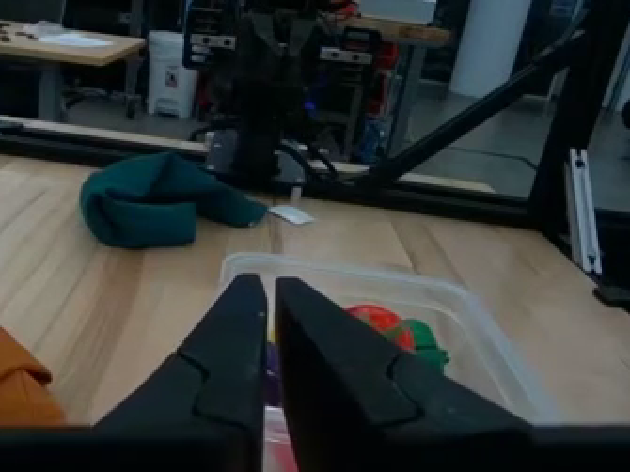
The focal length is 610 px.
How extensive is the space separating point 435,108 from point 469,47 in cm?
69.1

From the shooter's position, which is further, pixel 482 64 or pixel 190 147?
pixel 482 64

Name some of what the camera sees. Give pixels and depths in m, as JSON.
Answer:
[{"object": "table", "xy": [155, 298], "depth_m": 0.476}]

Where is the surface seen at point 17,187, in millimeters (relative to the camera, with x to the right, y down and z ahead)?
(-331, -54, 636)

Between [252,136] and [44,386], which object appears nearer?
[44,386]

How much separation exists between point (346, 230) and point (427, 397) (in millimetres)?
630

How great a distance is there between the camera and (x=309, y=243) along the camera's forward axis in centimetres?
64.1

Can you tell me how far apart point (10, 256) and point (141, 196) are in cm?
13.6

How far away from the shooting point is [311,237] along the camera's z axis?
2.161ft

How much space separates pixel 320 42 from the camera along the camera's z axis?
0.570 m

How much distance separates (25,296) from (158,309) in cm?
10.3

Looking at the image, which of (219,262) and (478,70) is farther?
(478,70)

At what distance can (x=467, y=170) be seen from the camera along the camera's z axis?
4200mm

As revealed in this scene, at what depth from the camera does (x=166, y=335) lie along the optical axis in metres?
0.432

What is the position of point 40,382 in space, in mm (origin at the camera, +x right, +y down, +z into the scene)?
(-164, 88, 346)

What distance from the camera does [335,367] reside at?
7.4 cm

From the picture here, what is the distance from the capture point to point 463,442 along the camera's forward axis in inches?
1.84

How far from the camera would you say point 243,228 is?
64.6cm
